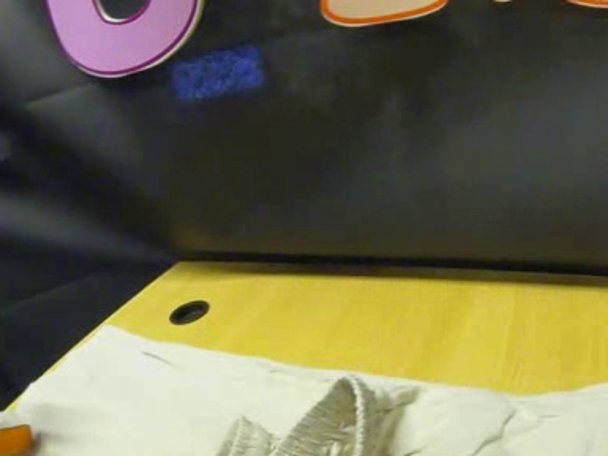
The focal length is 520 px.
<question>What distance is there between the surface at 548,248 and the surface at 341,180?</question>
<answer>around 27.5 centimeters</answer>
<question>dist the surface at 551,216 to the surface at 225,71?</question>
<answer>around 44.7 centimeters</answer>
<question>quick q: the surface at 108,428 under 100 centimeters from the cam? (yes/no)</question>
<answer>yes</answer>
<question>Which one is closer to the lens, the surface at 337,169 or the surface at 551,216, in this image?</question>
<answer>the surface at 551,216</answer>
